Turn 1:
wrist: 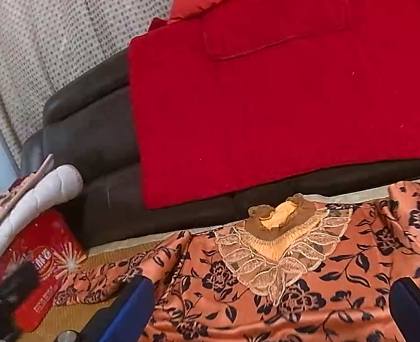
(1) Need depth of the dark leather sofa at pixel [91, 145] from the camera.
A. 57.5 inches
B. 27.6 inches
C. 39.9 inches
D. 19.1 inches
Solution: B
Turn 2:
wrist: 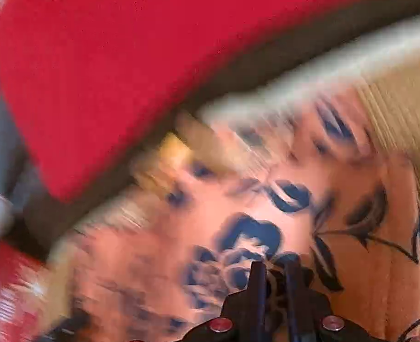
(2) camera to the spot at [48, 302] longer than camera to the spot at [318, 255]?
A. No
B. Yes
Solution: B
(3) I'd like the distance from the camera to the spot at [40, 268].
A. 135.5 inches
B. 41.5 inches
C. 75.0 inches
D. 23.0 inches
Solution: D
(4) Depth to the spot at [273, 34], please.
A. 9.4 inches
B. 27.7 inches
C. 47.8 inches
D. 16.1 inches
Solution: A
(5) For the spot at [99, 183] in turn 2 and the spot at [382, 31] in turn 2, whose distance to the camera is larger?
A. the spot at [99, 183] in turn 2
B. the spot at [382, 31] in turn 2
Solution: A
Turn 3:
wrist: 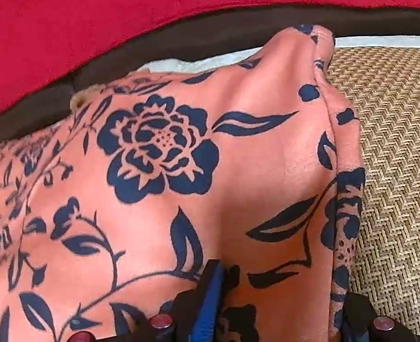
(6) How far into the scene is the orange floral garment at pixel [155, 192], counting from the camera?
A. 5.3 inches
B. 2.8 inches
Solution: A
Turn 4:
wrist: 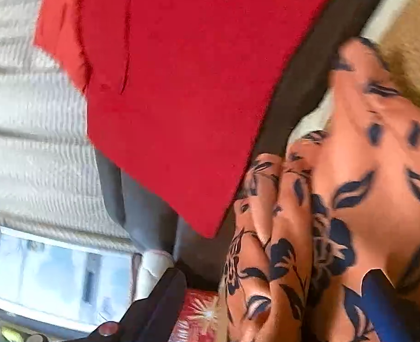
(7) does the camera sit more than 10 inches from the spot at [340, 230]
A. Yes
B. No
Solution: B
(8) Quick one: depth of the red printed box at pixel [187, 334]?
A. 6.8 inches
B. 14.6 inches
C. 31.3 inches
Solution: C
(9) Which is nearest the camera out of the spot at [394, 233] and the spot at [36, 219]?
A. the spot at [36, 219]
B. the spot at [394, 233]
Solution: B
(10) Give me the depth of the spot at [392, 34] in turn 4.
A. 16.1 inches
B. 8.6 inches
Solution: B
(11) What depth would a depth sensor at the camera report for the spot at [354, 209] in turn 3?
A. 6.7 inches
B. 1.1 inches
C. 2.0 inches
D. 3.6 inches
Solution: D
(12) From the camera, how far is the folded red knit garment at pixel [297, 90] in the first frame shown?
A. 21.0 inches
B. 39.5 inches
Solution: A
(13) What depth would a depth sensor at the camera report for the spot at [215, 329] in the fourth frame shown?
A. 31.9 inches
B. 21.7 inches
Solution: A
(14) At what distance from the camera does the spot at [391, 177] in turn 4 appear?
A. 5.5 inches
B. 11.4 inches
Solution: A
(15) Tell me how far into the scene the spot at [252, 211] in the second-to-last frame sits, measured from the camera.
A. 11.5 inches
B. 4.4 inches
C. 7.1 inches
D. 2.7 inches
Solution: B
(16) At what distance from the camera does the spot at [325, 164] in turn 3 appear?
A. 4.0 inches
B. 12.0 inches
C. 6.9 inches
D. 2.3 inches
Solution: A
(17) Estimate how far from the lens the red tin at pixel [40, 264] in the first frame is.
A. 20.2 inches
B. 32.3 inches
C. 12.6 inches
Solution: A
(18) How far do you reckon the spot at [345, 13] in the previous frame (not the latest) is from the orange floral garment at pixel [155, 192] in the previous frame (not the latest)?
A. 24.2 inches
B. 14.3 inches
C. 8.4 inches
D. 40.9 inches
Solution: B
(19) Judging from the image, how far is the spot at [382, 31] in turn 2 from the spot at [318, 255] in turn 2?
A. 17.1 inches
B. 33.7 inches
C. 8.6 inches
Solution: C
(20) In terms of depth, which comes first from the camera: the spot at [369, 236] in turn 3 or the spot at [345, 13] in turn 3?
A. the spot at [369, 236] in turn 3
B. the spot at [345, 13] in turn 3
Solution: A
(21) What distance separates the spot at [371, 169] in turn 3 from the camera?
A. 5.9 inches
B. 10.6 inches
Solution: A
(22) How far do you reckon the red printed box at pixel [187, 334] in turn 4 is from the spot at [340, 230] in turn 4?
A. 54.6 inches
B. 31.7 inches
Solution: B
